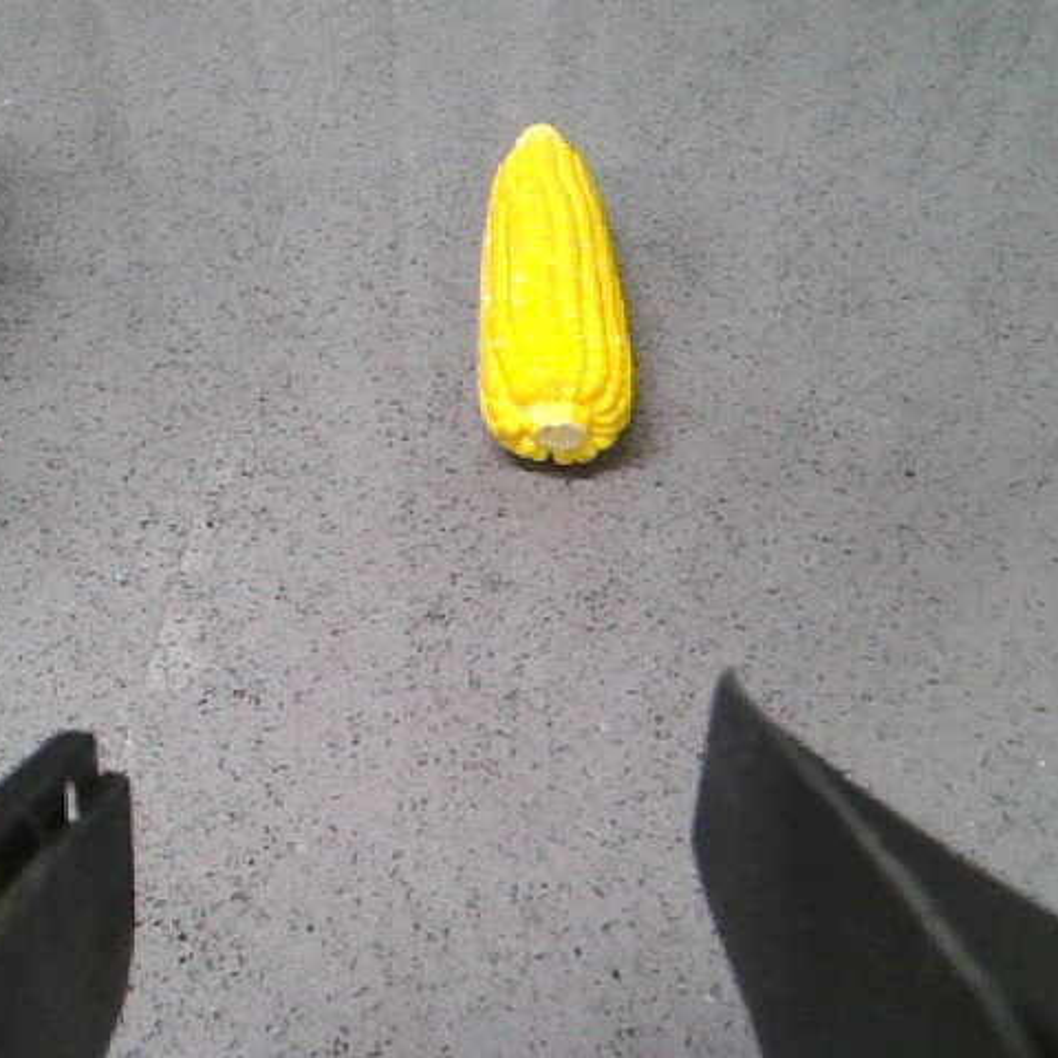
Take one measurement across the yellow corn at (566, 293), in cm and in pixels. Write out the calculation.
Physical size ≈ 4.9 cm
Endpoints: (481, 293), (622, 293)
Apparent size = 622 − 481 = 141 px
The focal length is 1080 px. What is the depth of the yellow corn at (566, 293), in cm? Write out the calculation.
Distance = focal length × physical size ÷ apparent size = 1080 × 4.9 ÷ 141 = 37.5 cm
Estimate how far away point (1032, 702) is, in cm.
31.2
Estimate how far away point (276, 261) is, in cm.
45.8
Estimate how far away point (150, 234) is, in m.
0.472
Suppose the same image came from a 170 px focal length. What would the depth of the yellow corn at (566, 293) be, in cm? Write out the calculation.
Distance = focal length × physical size ÷ apparent size = 170 × 4.9 ÷ 141 = 5.9 cm
